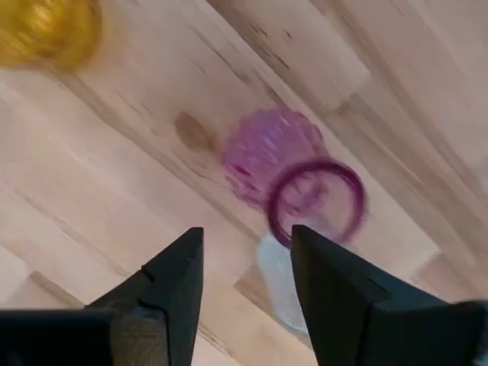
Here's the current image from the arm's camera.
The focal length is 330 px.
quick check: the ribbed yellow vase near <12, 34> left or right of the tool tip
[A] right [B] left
B
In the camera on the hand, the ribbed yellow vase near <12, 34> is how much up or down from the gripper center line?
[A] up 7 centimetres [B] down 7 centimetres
A
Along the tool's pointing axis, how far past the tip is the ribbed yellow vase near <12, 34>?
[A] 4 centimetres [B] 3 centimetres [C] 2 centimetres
A
